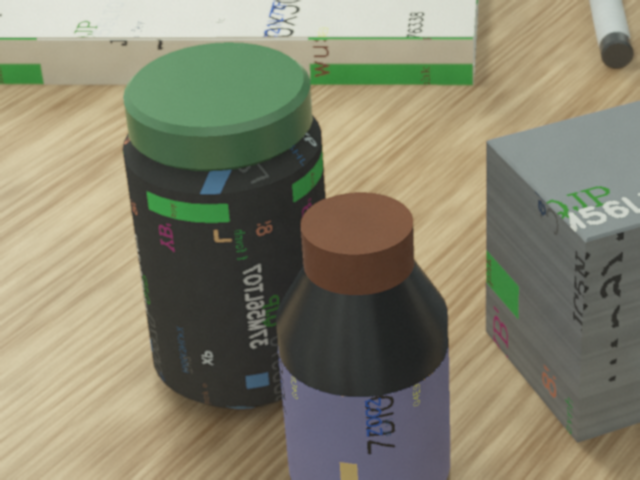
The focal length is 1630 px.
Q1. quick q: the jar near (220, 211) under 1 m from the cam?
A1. yes

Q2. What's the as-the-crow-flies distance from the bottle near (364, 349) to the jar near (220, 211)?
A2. about 0.07 m

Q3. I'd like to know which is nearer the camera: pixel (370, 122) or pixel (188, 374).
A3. pixel (188, 374)

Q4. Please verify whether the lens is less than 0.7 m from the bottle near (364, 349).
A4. yes

